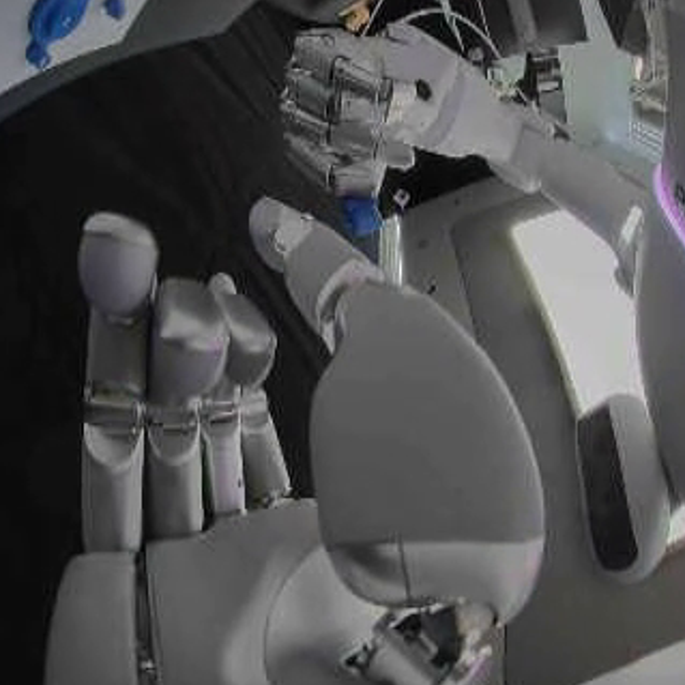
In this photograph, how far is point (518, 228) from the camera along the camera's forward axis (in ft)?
7.36

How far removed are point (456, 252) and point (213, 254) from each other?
212.8cm

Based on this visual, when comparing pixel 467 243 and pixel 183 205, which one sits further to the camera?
pixel 467 243

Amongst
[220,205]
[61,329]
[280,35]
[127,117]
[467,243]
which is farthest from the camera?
[467,243]

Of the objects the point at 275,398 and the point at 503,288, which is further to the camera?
the point at 503,288

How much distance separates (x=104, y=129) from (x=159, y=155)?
0.21 m

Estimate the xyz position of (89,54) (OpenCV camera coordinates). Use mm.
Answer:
(-292, -287, 192)

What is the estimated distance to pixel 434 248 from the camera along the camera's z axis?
260.7 cm

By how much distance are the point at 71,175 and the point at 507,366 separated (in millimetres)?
2230

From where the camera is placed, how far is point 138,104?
66.3cm

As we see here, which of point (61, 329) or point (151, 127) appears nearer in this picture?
point (61, 329)

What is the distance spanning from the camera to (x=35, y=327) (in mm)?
383

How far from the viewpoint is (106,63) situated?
0.24 metres

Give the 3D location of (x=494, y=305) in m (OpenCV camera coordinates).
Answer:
(1.129, -0.208, 2.009)

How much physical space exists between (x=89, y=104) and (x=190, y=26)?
0.46 m

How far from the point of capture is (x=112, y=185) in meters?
0.59

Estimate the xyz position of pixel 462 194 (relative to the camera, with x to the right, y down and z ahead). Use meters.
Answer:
(1.297, -1.223, 2.812)

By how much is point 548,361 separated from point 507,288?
0.59 metres

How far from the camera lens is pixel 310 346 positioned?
1.46 metres

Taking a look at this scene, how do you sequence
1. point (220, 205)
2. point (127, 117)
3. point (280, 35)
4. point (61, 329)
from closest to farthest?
1. point (61, 329)
2. point (127, 117)
3. point (220, 205)
4. point (280, 35)

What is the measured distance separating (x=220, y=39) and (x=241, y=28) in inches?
13.02

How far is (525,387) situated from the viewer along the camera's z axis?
64.53 inches

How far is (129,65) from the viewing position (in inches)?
24.48
